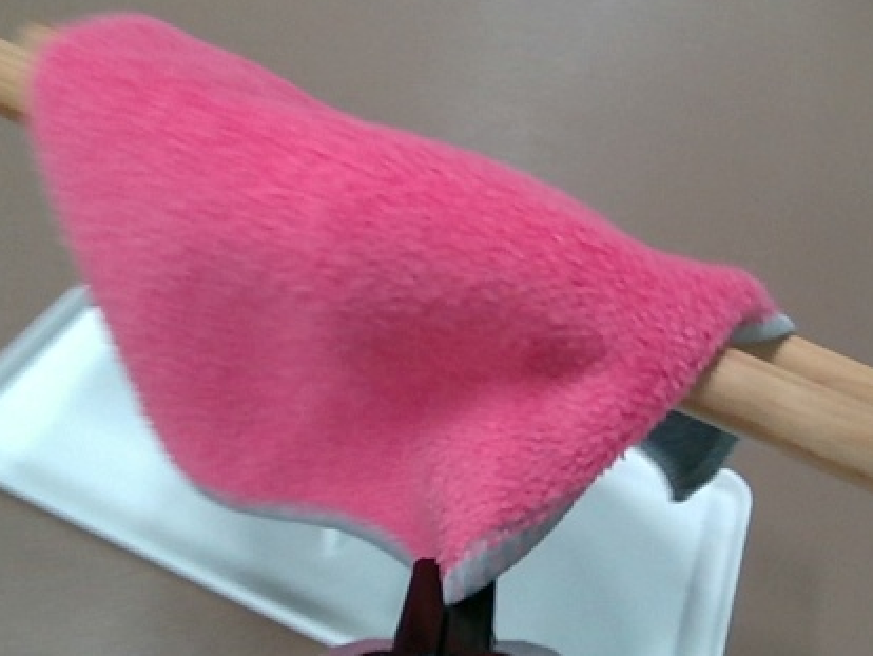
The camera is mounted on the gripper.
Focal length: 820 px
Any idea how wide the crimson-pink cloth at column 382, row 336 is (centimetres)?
Looks like 7.6cm.
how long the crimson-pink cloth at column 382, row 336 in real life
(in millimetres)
Probably 111mm.
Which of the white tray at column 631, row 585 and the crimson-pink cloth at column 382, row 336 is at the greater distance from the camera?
The farther one is the white tray.
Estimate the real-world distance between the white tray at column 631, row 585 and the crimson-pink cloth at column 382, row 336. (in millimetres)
I'd say 152mm.
